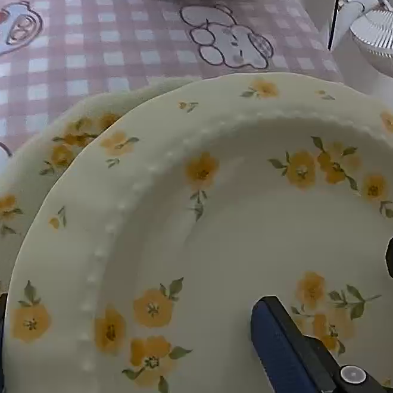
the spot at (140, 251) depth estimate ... 111 millimetres
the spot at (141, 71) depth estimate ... 214 millimetres
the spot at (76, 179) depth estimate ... 105 millimetres
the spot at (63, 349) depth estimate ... 83 millimetres
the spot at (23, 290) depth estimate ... 87 millimetres
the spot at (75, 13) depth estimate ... 229 millimetres
